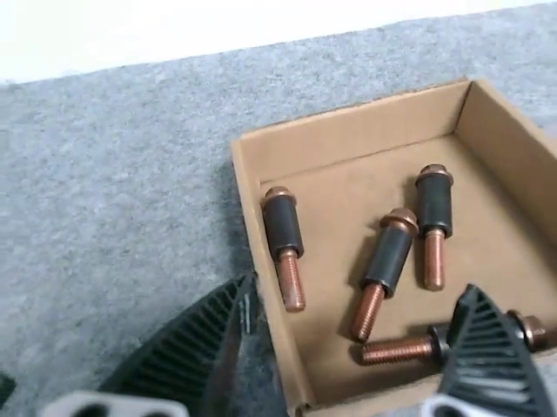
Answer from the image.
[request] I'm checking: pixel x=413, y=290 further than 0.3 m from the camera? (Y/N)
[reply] N
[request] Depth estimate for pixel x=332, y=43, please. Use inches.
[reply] 14.4
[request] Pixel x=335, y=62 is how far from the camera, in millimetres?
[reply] 345
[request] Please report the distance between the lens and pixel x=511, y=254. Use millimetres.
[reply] 202
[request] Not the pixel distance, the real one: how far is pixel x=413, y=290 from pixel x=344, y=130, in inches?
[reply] 4.1
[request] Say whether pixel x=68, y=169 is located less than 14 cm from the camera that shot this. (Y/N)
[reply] N
